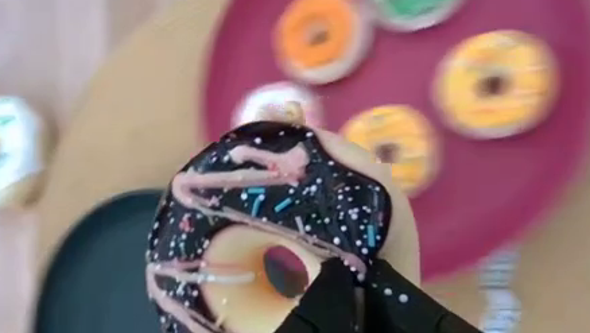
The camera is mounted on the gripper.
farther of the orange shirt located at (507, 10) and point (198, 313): not in this picture
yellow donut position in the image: (493, 82)
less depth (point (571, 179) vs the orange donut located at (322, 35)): point (571, 179)
